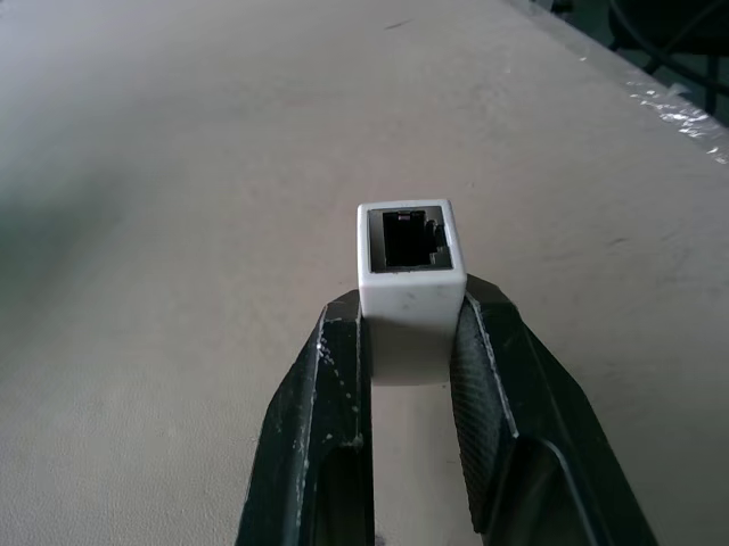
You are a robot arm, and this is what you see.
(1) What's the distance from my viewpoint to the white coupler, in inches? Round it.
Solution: 3
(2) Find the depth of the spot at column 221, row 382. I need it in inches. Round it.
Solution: 4
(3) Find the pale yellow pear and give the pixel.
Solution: Can't see any pale yellow pear.
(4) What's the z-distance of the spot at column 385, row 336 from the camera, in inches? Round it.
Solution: 3
